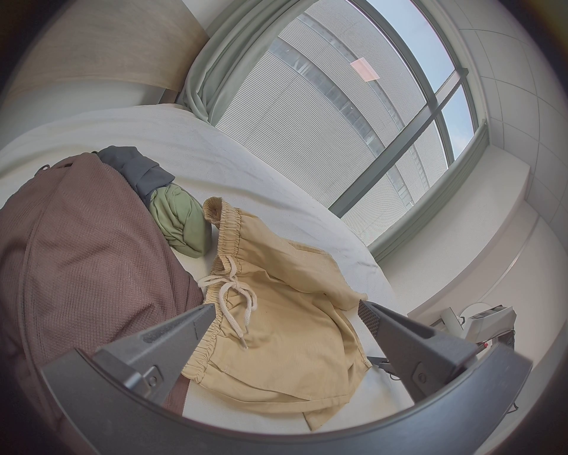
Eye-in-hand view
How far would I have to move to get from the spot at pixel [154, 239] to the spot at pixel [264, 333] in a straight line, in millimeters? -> Close to 199 mm.
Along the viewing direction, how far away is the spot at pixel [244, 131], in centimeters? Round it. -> 101 cm or so.
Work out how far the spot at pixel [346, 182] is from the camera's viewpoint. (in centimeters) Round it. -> I'd say 141 cm.
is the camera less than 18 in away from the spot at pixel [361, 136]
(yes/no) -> No
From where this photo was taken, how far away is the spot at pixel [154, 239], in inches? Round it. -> Its depth is about 6 in.
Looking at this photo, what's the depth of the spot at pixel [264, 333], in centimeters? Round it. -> Roughly 20 cm.
